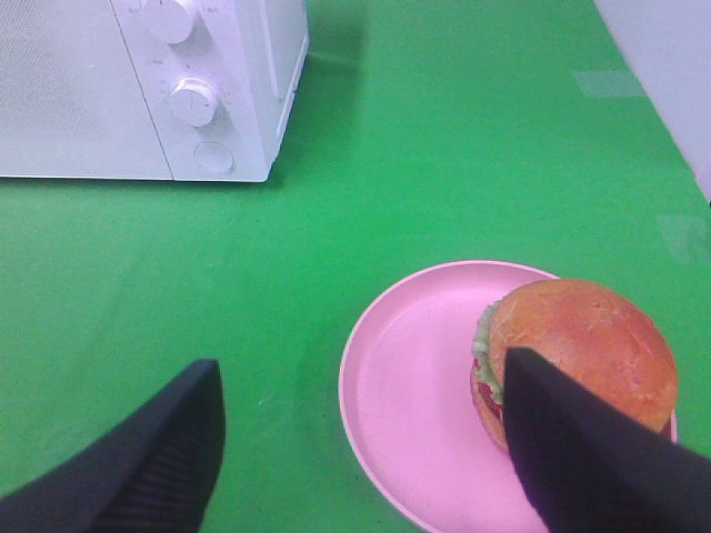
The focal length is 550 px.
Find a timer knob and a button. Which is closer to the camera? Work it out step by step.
Timer knob: at (169, 19), depth ≈ 40.1 cm
Button: at (213, 156), depth ≈ 50.7 cm
Comparison: 40.1 < 50.7
Answer: timer knob
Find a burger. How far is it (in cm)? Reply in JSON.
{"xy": [586, 328], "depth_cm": 31.9}
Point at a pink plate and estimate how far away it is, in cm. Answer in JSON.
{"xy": [420, 443], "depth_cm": 37.3}
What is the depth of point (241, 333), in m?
0.435
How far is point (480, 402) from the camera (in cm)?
37.0
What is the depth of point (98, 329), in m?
0.439
